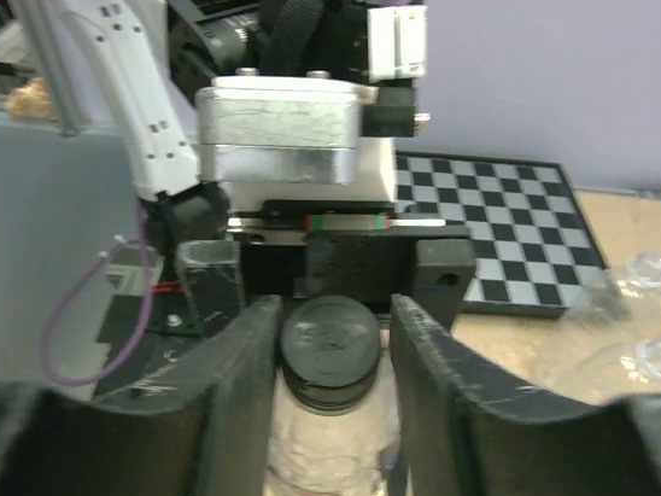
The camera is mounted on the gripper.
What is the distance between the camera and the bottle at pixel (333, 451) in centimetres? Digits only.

16.2

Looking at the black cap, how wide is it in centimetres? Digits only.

2.8

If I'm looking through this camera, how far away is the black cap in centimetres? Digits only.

13.7

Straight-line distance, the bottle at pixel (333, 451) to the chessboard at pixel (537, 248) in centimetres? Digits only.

58.1

